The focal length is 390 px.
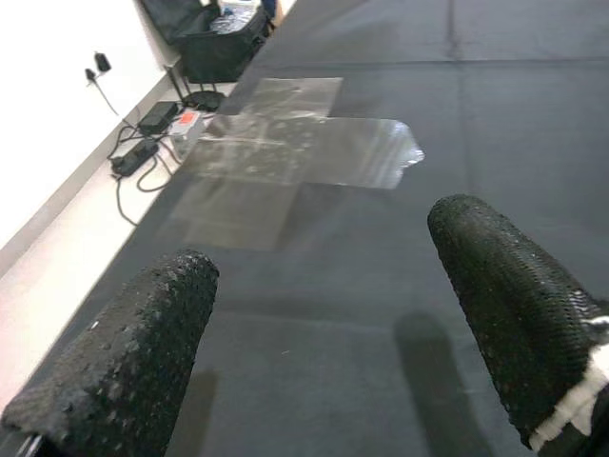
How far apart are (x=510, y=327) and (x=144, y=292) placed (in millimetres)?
68

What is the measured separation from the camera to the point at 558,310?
6.1cm

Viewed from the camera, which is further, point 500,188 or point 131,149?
point 131,149

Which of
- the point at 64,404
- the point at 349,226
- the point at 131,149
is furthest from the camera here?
the point at 131,149

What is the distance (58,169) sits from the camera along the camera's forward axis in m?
1.260

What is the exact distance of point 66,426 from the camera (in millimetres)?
52

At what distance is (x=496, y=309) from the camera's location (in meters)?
0.073

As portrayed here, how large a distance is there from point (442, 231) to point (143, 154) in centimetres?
146.0

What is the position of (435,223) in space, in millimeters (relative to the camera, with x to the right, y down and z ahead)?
(30, -1, 96)

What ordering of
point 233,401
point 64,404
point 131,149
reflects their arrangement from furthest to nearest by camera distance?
1. point 131,149
2. point 233,401
3. point 64,404

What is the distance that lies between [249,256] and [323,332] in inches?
2.14

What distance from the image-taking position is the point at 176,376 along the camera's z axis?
7.6 centimetres

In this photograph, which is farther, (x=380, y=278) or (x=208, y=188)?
(x=208, y=188)

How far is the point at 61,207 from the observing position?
50.16 inches

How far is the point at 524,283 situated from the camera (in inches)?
2.63

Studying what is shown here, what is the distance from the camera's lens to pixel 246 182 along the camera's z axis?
0.223m

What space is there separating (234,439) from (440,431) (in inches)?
2.67

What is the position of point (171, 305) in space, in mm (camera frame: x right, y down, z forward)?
(-28, 15, 77)

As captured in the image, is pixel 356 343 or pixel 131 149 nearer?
pixel 356 343

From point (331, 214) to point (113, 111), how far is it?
5.007 ft

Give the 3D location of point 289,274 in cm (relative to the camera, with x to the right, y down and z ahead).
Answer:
(-1.0, 2.1, 17.2)

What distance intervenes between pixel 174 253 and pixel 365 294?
0.291 feet

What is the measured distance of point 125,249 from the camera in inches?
7.91
